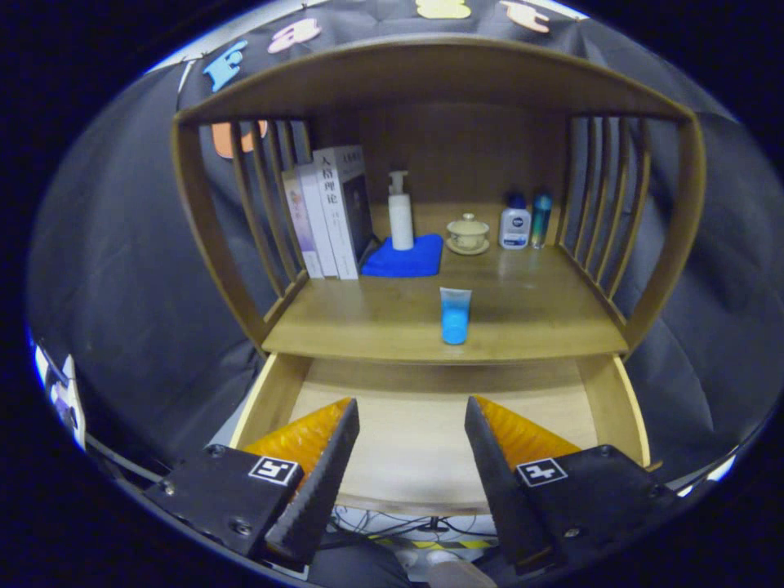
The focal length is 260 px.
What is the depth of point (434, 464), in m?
0.286
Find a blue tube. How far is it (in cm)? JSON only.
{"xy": [454, 316], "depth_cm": 33.0}
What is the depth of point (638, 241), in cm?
65.8
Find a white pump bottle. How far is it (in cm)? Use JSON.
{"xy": [400, 214], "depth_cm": 51.2}
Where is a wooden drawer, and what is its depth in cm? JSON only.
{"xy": [608, 401], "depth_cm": 27.7}
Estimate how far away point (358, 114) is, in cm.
40.0
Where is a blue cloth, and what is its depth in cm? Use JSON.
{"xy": [405, 257], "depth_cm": 50.8}
